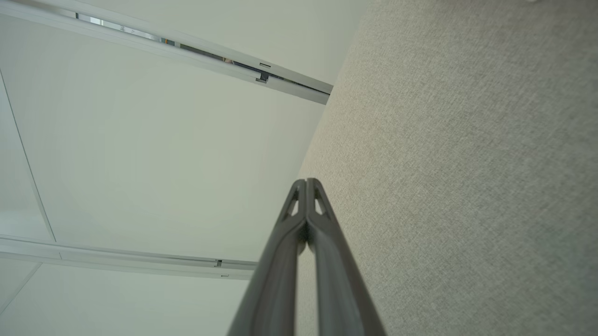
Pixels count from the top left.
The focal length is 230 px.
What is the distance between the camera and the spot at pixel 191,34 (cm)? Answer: 67.7 cm
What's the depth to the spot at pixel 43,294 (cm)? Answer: 101.3 cm
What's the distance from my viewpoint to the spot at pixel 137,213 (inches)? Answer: 40.0 in
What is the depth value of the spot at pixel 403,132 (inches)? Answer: 8.8 in
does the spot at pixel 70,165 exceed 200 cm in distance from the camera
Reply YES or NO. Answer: NO
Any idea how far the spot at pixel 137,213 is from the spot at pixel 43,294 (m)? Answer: 0.624 m
